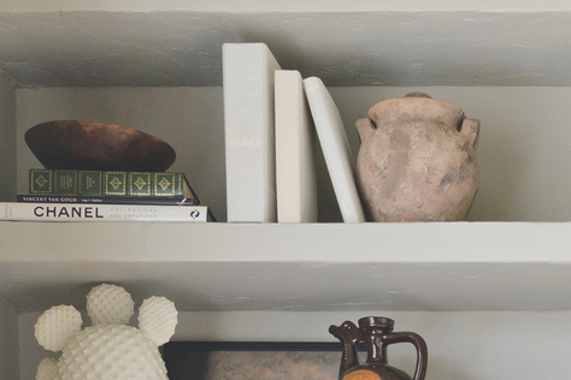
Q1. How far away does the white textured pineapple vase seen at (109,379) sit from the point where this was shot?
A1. 7.8 feet

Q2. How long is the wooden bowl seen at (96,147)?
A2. 0.6 feet

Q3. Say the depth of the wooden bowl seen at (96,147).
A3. 8.0 feet

